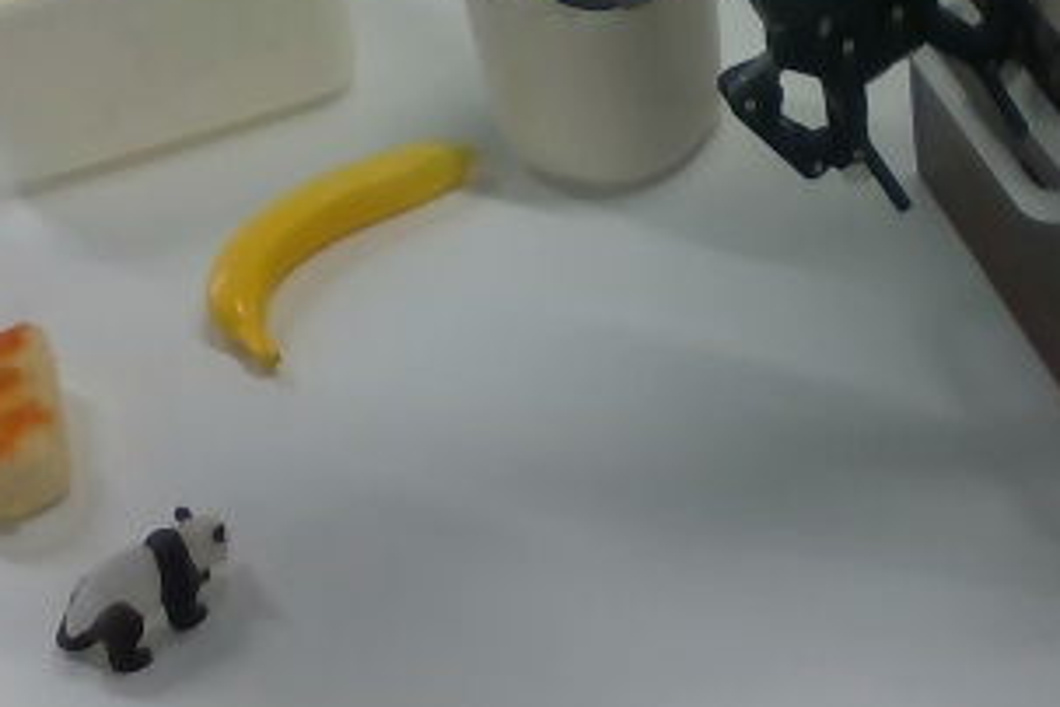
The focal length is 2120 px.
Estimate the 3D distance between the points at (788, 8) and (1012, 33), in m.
0.114
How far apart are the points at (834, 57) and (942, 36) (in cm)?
4.8
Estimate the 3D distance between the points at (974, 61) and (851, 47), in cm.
6.3
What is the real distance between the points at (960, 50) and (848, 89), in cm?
5.2
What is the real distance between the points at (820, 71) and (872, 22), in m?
0.031
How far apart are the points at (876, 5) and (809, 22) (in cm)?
4.2
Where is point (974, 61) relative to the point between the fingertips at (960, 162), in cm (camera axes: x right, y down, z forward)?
0.0, -4.6, -3.8
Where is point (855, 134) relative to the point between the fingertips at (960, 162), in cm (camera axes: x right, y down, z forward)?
-5.1, -1.4, -3.6
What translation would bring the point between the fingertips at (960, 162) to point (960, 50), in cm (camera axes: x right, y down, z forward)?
-0.7, -5.0, -4.8
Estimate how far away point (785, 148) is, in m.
0.920
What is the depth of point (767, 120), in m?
0.911
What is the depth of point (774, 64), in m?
0.909
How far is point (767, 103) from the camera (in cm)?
91.1
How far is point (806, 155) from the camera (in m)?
0.924
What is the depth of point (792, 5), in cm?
86.8
